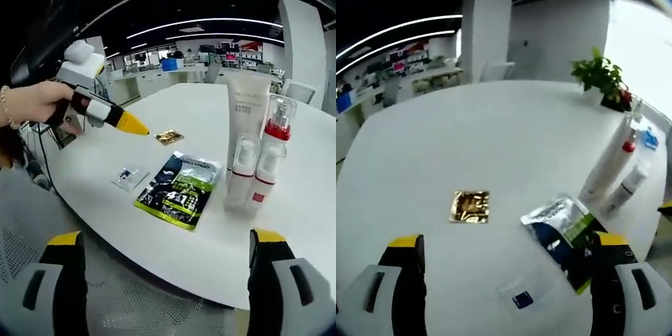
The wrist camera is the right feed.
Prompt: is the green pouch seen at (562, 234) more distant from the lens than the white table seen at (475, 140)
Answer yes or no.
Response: No.

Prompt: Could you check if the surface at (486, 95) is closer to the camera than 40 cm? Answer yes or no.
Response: No.

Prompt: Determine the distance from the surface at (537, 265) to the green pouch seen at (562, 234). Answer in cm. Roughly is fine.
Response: Around 6 cm.

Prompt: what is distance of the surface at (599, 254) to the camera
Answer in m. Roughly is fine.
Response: Around 0.06 m.

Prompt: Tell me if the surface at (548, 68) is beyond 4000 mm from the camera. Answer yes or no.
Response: No.

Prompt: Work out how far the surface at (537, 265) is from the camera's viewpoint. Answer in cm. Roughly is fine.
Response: Around 17 cm.

